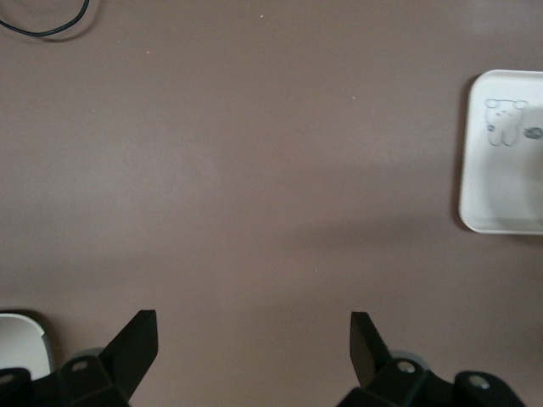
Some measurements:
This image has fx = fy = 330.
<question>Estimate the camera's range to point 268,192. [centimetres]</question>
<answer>The camera is 44.8 centimetres from point 268,192.</answer>
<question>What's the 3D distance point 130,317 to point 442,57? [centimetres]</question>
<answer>It comes to 55.8 centimetres.</answer>
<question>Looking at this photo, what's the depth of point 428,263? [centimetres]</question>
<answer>The depth is 46.8 centimetres.</answer>
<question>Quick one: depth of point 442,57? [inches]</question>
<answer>That's 17.3 inches.</answer>
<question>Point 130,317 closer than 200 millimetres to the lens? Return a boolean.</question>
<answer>false</answer>
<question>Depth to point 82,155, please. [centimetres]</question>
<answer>The depth is 43.2 centimetres.</answer>
